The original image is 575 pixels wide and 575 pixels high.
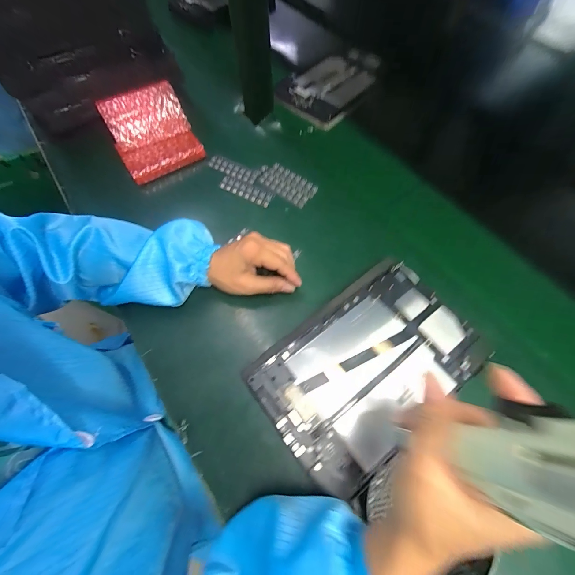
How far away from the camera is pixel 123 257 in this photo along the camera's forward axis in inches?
13.20

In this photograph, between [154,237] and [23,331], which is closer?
[23,331]

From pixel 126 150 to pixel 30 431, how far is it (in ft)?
1.417

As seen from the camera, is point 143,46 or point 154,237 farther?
point 143,46

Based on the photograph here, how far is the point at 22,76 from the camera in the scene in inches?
16.99

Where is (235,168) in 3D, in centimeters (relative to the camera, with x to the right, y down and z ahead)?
(-8.9, -20.3, 47.4)

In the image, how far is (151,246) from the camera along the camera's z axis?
0.331 metres

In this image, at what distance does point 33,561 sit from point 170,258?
0.253 meters

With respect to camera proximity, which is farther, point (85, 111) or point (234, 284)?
point (85, 111)

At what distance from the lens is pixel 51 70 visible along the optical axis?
44.5cm

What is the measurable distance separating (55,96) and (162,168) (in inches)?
8.37

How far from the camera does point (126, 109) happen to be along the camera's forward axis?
1.476ft

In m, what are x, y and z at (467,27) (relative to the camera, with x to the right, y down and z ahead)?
(0.596, -0.862, 0.925)

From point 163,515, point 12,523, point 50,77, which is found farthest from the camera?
point 50,77

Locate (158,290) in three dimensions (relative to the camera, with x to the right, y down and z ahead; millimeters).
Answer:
(-158, 4, 342)

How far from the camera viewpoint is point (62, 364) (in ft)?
0.923

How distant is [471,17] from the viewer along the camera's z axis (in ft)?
2.992

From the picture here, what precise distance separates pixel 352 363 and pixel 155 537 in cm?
25.2

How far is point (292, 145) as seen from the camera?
20.33 inches

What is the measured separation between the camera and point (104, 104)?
0.436 m

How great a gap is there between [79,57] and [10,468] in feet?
1.881

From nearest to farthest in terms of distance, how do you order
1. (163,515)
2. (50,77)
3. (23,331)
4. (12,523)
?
1. (12,523)
2. (23,331)
3. (163,515)
4. (50,77)

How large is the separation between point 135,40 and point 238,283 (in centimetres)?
44.2
